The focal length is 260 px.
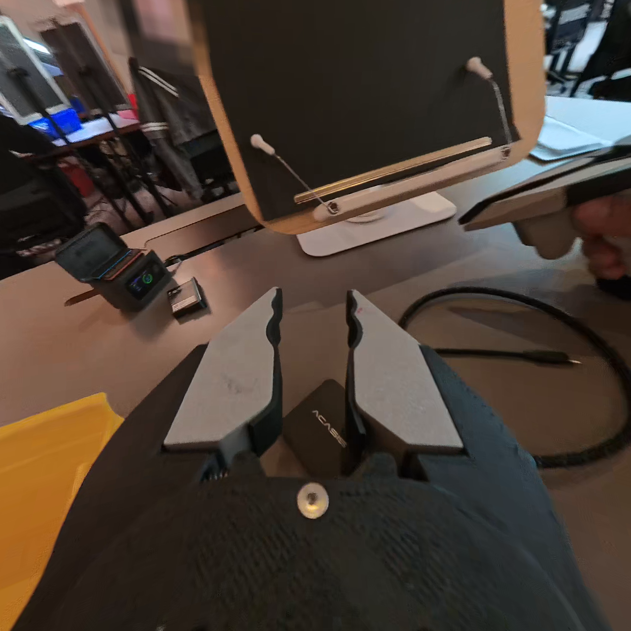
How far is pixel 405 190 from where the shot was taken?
25.7 centimetres

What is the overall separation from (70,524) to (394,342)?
0.09 m

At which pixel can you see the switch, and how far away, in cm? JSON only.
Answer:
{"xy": [317, 427], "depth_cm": 19.8}

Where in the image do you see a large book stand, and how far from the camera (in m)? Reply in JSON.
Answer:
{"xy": [358, 102], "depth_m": 0.248}

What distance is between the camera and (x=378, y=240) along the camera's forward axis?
0.36 meters

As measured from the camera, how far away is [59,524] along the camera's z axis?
17.8 cm

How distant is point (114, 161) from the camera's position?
2287mm

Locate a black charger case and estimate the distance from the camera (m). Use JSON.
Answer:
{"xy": [129, 273], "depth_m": 0.322}

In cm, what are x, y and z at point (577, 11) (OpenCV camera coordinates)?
(239.2, -277.2, 241.6)

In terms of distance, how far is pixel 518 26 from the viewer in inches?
10.28

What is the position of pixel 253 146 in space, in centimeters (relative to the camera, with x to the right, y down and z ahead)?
(-5.5, -15.2, 23.7)

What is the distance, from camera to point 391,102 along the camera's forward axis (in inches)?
9.95

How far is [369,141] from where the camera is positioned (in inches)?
10.11

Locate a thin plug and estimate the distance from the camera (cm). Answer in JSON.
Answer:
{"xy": [553, 357], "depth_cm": 21.1}

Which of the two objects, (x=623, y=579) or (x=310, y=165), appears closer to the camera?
(x=623, y=579)

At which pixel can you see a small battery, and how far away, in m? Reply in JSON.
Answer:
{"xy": [187, 297], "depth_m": 0.330}

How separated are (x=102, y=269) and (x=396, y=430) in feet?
1.28

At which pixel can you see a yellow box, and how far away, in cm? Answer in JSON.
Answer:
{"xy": [51, 461], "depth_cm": 15.1}

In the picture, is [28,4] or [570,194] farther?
[28,4]

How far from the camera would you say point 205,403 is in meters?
0.07

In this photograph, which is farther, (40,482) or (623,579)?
(40,482)

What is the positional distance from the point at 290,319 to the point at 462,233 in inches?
9.78

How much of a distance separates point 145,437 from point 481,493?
76 mm
